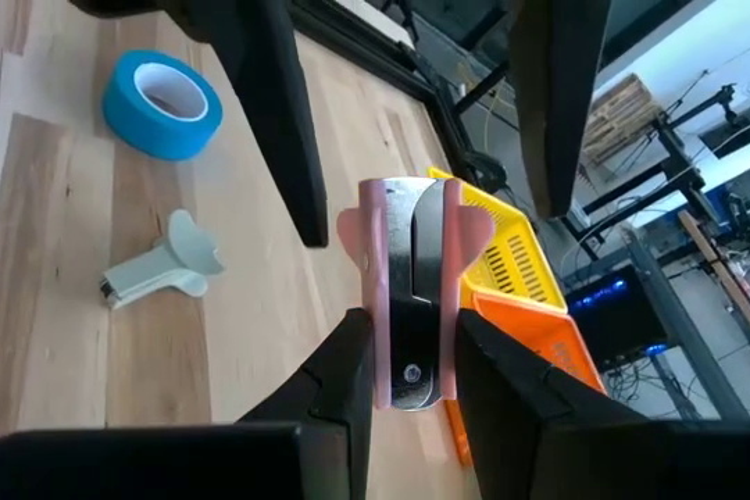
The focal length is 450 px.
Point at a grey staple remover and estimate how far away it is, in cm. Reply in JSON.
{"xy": [161, 271], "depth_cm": 20.2}
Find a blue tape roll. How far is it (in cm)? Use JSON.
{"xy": [161, 102], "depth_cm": 26.2}
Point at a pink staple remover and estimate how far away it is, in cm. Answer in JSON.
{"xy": [407, 284], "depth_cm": 10.0}
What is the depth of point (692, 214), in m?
2.686
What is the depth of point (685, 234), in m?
2.677
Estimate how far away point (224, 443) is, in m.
0.035
